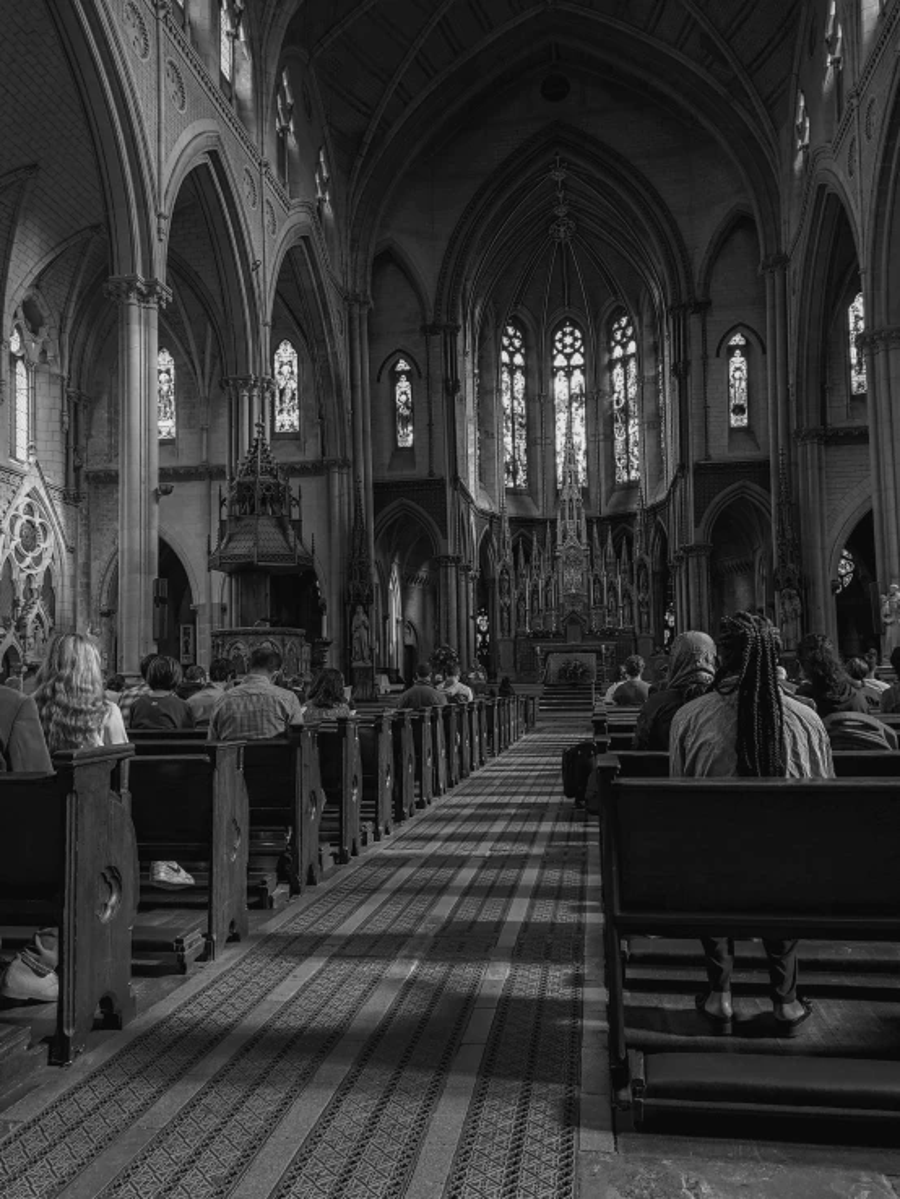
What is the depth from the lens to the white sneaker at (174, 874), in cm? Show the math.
Edges: (148, 878), (193, 878)
Actual size across the line of sight ≈ 25.6 cm
Size in pixels = 193 − 148 = 45 px
Focal length ≈ 1020 px
Distance = focal length × actual size ÷ size in pixels = 1020 × 25.6 ÷ 45 = 580.3 cm
